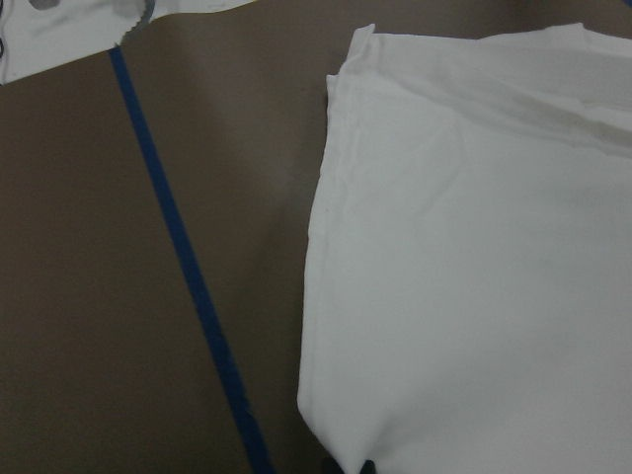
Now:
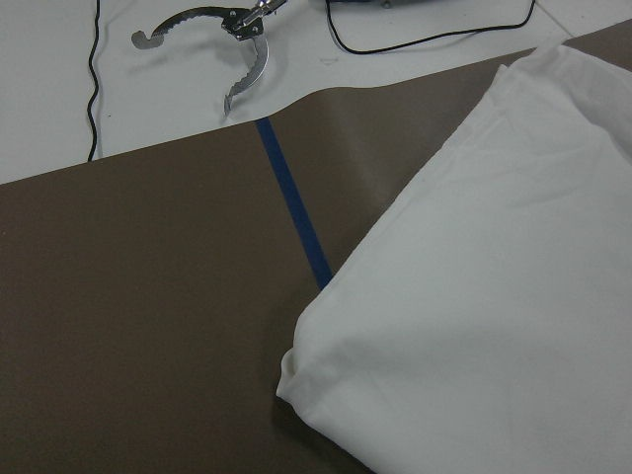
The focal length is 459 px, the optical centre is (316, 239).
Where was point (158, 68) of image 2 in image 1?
[59, 27]
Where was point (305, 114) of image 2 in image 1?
[154, 39]
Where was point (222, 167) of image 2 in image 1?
[78, 90]
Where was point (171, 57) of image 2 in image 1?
[71, 16]
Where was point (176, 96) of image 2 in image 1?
[75, 50]
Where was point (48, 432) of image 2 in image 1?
out of view
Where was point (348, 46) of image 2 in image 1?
out of view
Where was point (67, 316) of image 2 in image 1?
out of view
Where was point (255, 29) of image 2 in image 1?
out of view
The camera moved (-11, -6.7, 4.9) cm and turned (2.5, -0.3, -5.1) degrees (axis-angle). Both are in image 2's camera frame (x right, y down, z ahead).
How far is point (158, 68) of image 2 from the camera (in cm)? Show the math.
Same point in image 1: (59, 27)
Lens distortion: small
Without the rotation = (59, 27) rotated by (-2.5, 0.3, 5.1) degrees = (86, 30)
Parallax in x = 86 − 158 = -72 px
Pixels from centre = 86 − 316 = -230 px
Depth = (focal length × move right − pixels from centre × move ahead) ÷ parallax = (459 × (-11) − (-230) × 4.9) ÷ (-72) = (-5049 − (-1127)) ÷ (-72) = -3922 ÷ (-72) = 54.5 cm
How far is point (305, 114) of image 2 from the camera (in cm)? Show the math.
Same point in image 1: (154, 39)
Lens distortion: small
Without the rotation = (154, 39) rotated by (-2.5, 0.3, 5.1) degrees = (177, 50)
Parallax in x = 177 − 305 = -128 px
Pixels from centre = 177 − 316 = -139 px
Depth = (focal length × move right − pixels from centre × move ahead) ÷ parallax = (459 × (-11) − (-139) × 4.9) ÷ (-128) = (-5049 − (-681.1)) ÷ (-128) = -4367.9 ÷ (-128) = 34.1 cm
